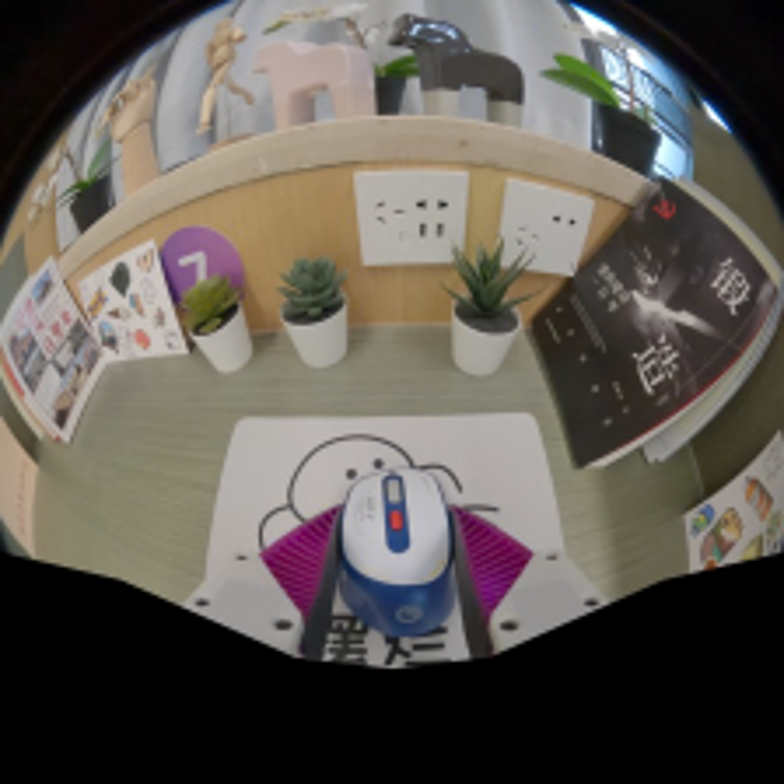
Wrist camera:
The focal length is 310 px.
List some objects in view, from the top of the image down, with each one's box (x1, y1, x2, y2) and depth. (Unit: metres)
white power socket: [354, 172, 469, 266], 0.221 m
white power socket: [500, 178, 595, 276], 0.212 m
purple round card: [161, 228, 245, 304], 0.236 m
potted succulent plant: [444, 238, 539, 374], 0.243 m
potted succulent plant: [280, 259, 346, 368], 0.235 m
potted succulent plant: [182, 276, 252, 374], 0.242 m
white mouse pad: [206, 413, 564, 578], 0.219 m

